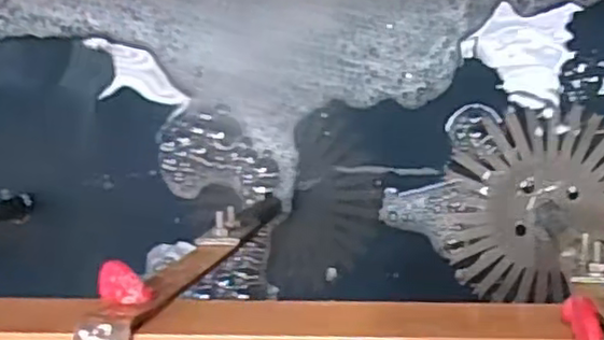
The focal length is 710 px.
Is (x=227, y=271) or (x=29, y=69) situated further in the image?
(x=29, y=69)

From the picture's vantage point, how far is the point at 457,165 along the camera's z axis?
0.681m

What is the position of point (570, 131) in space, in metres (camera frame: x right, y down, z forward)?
(0.257, -0.037, 0.651)

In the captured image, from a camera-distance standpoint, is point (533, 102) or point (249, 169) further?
point (249, 169)

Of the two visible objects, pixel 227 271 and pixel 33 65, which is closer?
pixel 227 271

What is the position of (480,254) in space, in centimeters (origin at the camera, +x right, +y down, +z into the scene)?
(17.8, 8.4, 68.5)

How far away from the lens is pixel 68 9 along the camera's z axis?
29.46 inches

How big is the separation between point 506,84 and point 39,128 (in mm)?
552

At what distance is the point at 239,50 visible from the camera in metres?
0.715

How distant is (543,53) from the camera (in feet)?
2.116

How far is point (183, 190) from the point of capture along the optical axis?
0.742 metres

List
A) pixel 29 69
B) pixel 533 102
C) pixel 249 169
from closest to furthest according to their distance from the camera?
pixel 533 102
pixel 249 169
pixel 29 69

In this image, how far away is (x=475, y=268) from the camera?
0.688 metres

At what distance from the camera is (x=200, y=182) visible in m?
0.735

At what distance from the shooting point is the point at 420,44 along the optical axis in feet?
2.192

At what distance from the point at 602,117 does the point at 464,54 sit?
0.145m

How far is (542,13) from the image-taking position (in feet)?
2.101

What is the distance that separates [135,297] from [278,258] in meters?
0.352

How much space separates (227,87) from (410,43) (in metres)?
0.187

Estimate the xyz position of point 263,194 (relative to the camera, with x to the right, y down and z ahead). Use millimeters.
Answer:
(-36, 24, 713)

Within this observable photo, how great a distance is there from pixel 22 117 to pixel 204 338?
557 mm

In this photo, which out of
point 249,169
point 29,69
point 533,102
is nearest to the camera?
point 533,102

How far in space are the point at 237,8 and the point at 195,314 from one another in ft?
1.205
